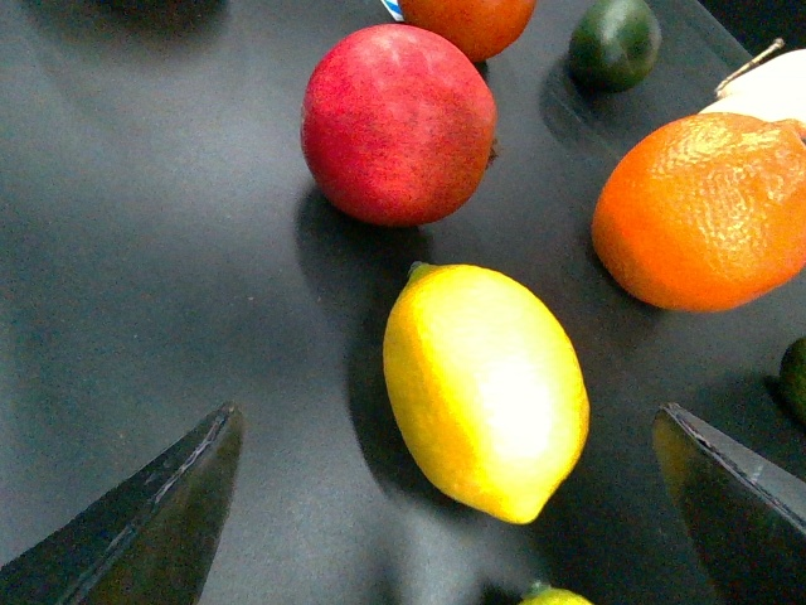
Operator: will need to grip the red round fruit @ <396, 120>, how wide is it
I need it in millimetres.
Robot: I'd estimate 71 millimetres.
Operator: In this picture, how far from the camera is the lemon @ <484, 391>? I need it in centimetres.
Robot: Approximately 14.0 centimetres.
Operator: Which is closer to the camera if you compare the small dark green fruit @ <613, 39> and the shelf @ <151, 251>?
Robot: The shelf sits closer.
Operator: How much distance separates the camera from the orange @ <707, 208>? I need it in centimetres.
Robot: I'd estimate 20.6 centimetres.
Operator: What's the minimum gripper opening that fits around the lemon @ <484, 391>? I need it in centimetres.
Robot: The lemon @ <484, 391>: about 7.0 centimetres.
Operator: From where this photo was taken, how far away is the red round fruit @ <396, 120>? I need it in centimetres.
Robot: Approximately 16.6 centimetres.
